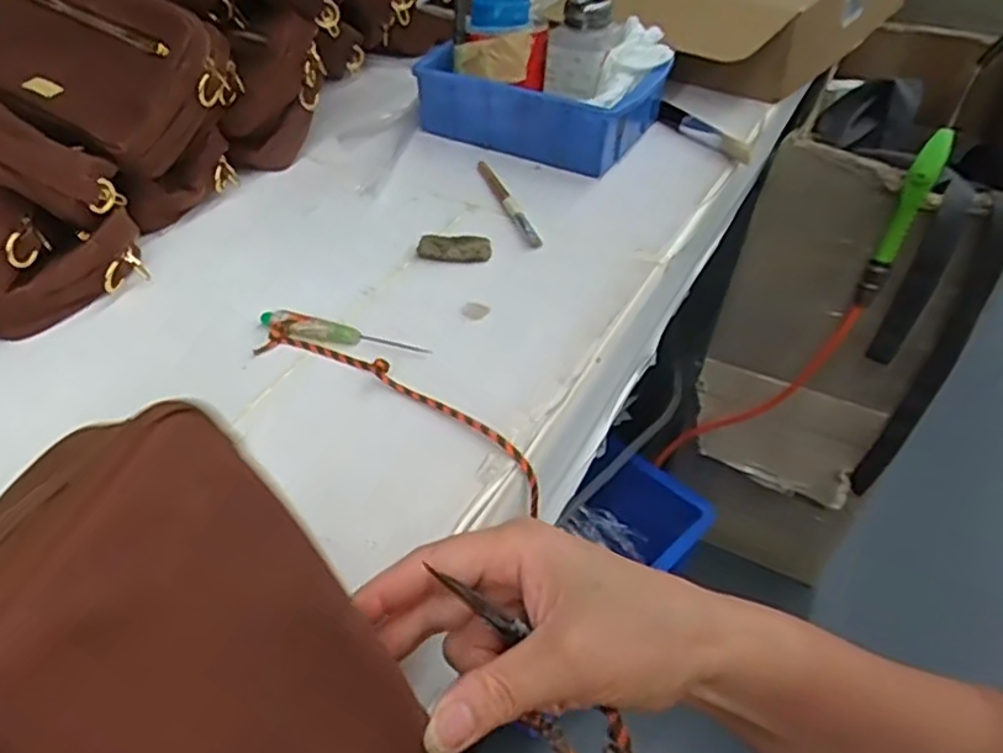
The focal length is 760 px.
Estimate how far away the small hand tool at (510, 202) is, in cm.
58.6
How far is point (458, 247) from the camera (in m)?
0.539
